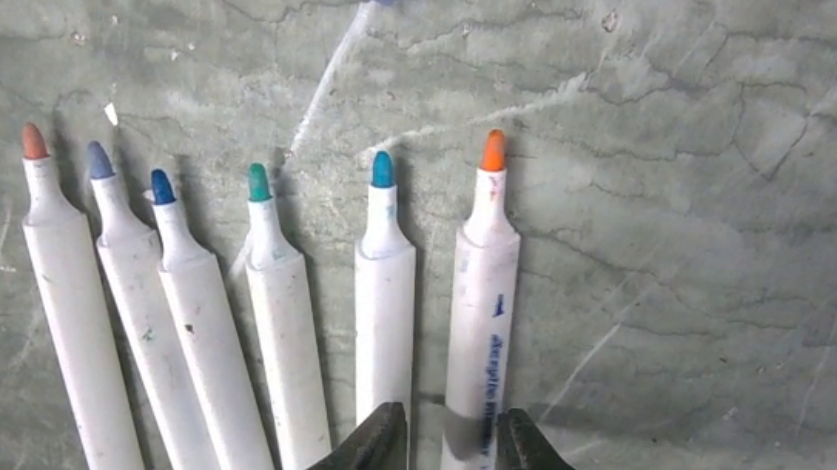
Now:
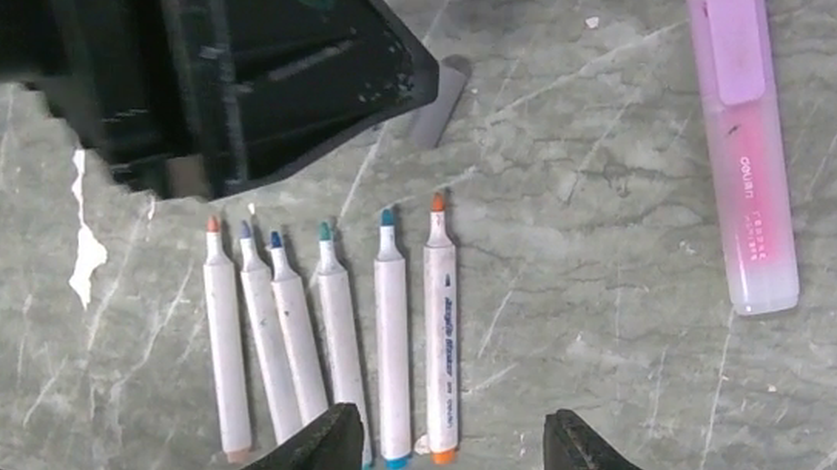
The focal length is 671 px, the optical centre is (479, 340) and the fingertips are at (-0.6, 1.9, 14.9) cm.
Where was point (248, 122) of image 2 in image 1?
out of view
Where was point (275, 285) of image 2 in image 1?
[164, 277]
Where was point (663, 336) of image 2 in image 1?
out of view
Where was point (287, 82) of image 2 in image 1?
out of view
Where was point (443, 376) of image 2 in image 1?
[473, 458]
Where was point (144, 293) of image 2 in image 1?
out of view
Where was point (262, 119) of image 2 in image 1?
out of view
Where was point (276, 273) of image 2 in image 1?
[167, 253]
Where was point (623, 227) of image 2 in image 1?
out of view
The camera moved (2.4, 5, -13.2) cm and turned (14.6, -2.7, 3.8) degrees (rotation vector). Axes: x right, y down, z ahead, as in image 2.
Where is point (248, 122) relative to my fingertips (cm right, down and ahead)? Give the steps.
In image 1: out of view, so can't triangulate
Depth by eye ≈ 16.3 cm
Right of the camera = (x − centre x) × depth ÷ focal length = (248 − 479) × 16.3 ÷ 671 = -5.6 cm
Down from the camera = (y − centre y) × depth ÷ focal length = (122 − 340) × 16.3 ÷ 671 = -5.3 cm
Offset = (right, down, depth) − fingertips = (-5.6, -5.3, 16.3) − (-0.6, 1.9, 14.9) = (-5.0, -7.2, 1.4) cm
Between the fingers? no
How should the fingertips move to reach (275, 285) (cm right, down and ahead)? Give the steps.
In image 1: (164, 277)
Lens distortion: small
With the camera's turn undone = (164, 277) rotated by (-14.6, 2.7, -3.8) degrees = (200, 469)
Disparity in y = 469 − 285 = 184 px
Pixels from centre = 469 − 340 = 129 px
Depth = (focal length × move down − pixels from centre × move ahead) ÷ disparity = (671 × 5 − 129 × (-13.2)) ÷ 184 = (3355 − (-1702.8)) ÷ 184 = 5057.8 ÷ 184 = 27.5 cm
Right of the camera = (x − centre x) × depth ÷ focal length = (275 − 479) × 27.5 ÷ 671 = -8.4 cm
Down from the camera = (y − centre y) × depth ÷ focal length = (285 − 340) × 27.5 ÷ 671 = -2.3 cm
Offset = (right, down, depth) − fingertips = (-8.4, -2.3, 27.5) − (-0.6, 1.9, 14.9) = (-7.8, -4.2, 12.6) cm
Between the fingers? no
